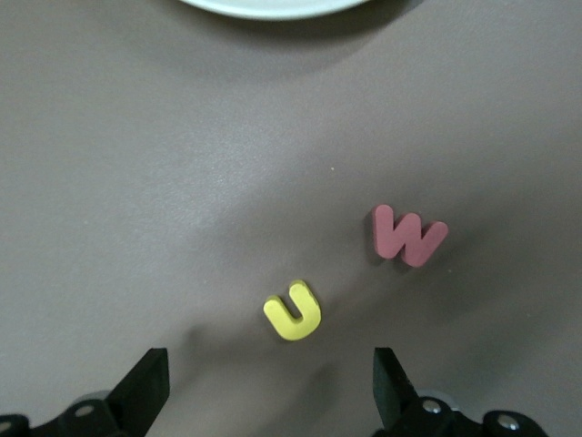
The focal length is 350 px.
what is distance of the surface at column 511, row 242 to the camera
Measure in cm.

Maybe 17.5 centimetres.

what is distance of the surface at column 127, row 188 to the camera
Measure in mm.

171 millimetres from the camera.

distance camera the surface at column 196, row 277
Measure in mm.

About 174 millimetres from the camera.

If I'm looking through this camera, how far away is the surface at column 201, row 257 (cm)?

Maybe 17.3 centimetres.

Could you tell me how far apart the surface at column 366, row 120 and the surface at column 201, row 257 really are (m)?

0.104 metres

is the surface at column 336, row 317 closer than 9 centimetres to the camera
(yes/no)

no

